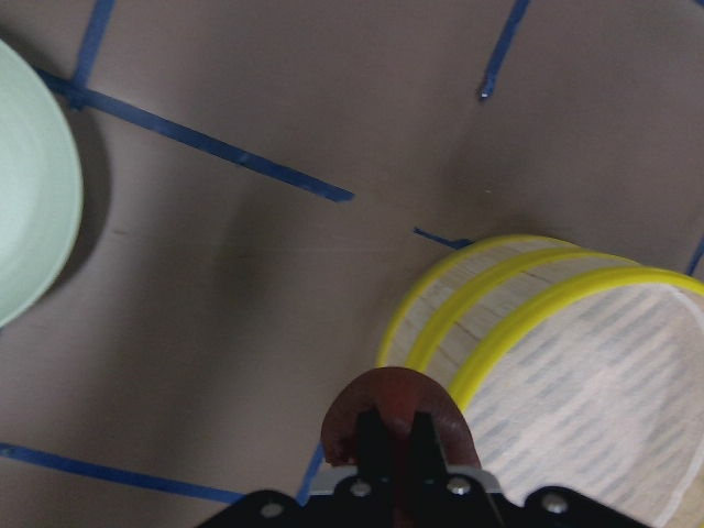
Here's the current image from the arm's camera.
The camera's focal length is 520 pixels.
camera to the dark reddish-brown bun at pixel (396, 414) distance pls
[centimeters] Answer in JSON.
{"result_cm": 15.0}

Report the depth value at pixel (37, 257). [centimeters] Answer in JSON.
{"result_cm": 31.3}

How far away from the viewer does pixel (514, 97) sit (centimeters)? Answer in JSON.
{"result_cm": 34.9}

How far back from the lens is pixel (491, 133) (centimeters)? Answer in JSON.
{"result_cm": 35.3}

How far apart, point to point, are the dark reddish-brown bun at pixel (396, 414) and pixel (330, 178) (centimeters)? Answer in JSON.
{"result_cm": 21.8}

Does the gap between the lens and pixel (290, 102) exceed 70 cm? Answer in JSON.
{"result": false}

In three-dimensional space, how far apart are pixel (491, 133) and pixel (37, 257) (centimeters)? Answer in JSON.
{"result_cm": 30.2}

